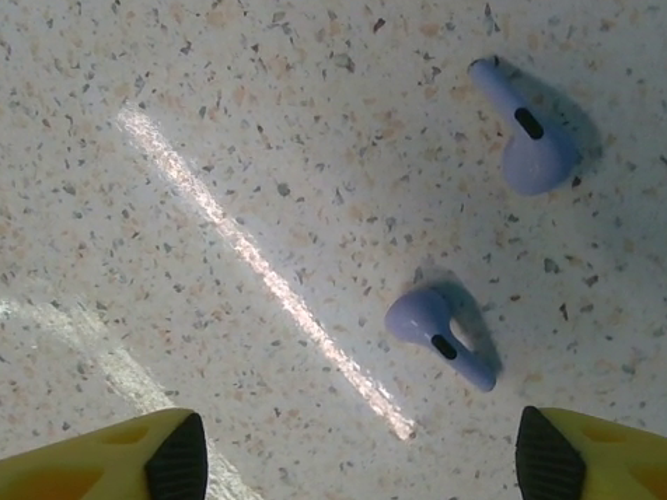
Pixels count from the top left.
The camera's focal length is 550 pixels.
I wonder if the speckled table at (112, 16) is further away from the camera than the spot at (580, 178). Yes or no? Yes
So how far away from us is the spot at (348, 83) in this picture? 13.5 centimetres or so.
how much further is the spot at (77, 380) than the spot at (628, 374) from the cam The gap is 5.5 centimetres.
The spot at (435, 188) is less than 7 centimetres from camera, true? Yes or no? No
